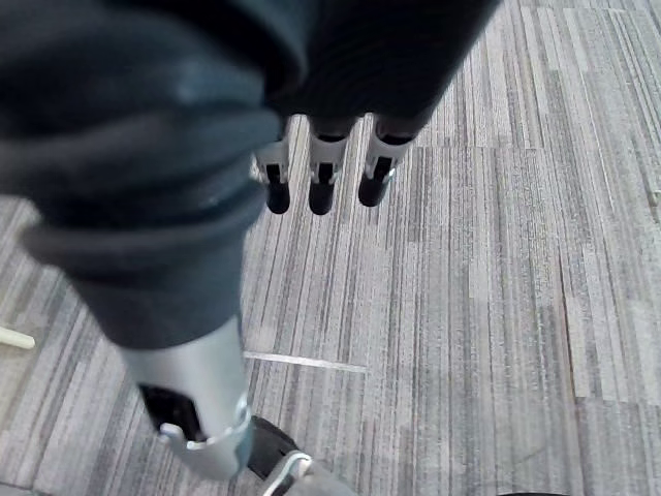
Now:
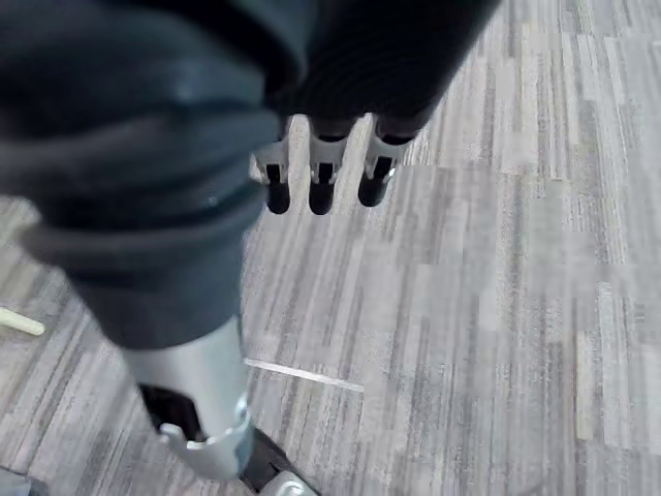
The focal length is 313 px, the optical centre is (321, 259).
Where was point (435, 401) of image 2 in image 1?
[435, 373]
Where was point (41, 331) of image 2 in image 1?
[32, 344]
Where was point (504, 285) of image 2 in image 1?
[491, 256]
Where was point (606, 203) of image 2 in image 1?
[582, 168]
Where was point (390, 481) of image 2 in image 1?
[399, 455]
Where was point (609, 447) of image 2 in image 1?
[608, 402]
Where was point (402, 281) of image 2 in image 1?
[392, 261]
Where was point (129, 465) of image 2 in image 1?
[135, 470]
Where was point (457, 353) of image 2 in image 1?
[452, 326]
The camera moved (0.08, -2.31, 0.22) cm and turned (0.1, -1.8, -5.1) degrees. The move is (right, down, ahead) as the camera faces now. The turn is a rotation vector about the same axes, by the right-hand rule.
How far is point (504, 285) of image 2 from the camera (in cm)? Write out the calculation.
Same point in image 1: (491, 256)
Lens distortion: small
Corrected for the turn = (491, 256) rotated by (-0.1, 1.8, 5.1) degrees = (504, 272)
Shift in y = 272 - 285 = -13 px
Pixels from centre = 272 - 259 = 13 px
Depth = (focal length * move down - pixels from centre * move ahead) / shift = (313 * (-2.31) - 13 * 0.22) / (-13) = (-723.03 - 2.86) / (-13) = -725.89 / (-13) = 55.8 cm
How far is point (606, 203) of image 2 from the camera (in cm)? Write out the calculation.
Same point in image 1: (582, 168)
Lens distortion: small
Corrected for the turn = (582, 168) rotated by (-0.1, 1.8, 5.1) degrees = (606, 191)
Shift in y = 191 - 203 = -12 px
Pixels from centre = 191 - 259 = -68 px
Depth = (focal length * move down - pixels from centre * move ahead) / shift = (313 * (-2.31) - (-68) * 0.22) / (-12) = (-723.03 - (-14.96)) / (-12) = -708.07 / (-12) = 59.0 cm
